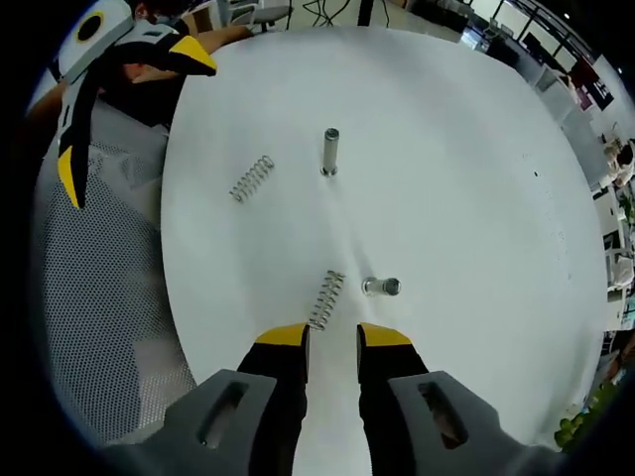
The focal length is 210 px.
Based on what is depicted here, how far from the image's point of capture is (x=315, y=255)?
0.185 m

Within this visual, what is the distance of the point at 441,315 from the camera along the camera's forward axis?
17.3 centimetres

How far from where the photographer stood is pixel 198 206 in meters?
0.193

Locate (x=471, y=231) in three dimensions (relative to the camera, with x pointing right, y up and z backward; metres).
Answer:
(0.164, 0.004, -0.198)

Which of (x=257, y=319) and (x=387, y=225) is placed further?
(x=387, y=225)

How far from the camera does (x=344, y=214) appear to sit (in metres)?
0.195

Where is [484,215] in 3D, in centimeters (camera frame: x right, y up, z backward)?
(19.3, 2.3, -20.4)

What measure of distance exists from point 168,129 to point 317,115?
0.789ft

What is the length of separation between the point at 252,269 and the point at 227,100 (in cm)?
24.3

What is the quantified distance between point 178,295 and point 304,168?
0.185m

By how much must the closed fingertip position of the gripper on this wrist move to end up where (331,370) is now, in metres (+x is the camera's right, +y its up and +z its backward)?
(0.001, -0.058, -0.033)

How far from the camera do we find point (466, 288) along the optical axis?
0.594 ft

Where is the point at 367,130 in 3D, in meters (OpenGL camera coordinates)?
(0.049, 0.123, -0.224)

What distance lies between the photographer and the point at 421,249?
19.0 centimetres

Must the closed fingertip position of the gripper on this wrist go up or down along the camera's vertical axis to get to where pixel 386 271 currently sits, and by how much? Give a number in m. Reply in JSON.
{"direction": "up", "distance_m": 0.029}

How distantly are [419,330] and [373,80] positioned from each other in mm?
338

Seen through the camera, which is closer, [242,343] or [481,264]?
[242,343]

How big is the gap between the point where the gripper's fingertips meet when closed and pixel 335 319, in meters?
0.047

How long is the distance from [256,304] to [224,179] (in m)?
0.132

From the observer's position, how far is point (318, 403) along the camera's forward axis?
0.489ft

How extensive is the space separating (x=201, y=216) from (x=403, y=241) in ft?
0.665

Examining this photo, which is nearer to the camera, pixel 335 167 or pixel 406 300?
pixel 406 300

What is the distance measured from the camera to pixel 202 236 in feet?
0.607

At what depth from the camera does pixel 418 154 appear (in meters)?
0.219

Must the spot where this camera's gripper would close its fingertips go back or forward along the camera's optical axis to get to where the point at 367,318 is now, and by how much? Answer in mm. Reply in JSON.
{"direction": "forward", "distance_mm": 47}
